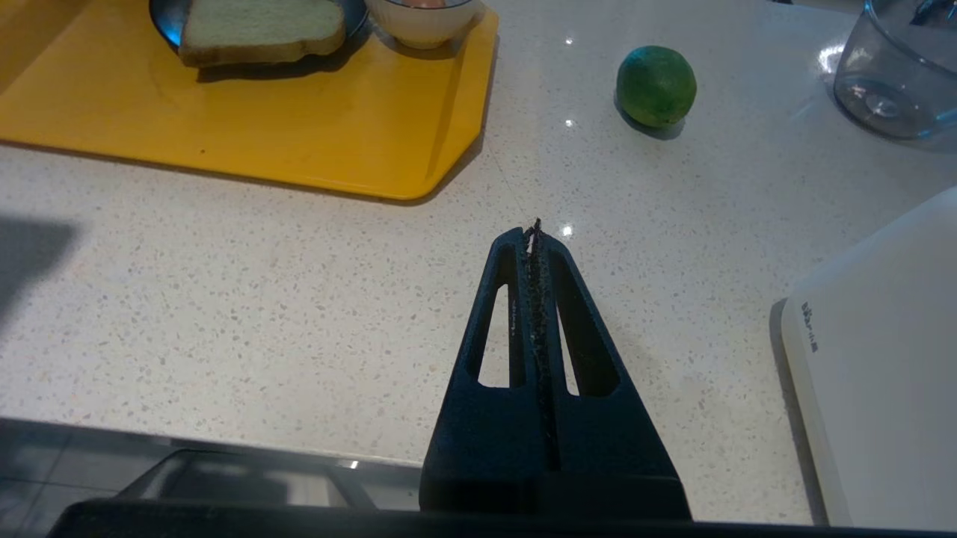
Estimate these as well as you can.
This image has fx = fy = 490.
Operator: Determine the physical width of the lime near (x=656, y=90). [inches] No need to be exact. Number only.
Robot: 3
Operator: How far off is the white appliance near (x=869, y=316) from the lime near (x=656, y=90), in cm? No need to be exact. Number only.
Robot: 24
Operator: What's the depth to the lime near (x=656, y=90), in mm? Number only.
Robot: 412
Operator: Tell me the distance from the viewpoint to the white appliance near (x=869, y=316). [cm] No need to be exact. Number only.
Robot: 27
